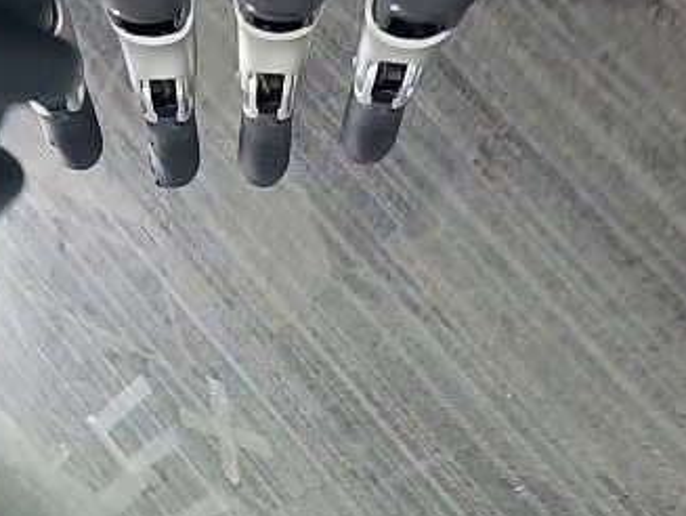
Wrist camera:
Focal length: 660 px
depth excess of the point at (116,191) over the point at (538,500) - 14.7 cm
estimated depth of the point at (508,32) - 65.6 cm
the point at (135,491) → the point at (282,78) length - 140.6 cm
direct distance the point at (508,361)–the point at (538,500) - 19.2 cm
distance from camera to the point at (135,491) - 137.6 cm
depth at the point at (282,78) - 15.9 cm
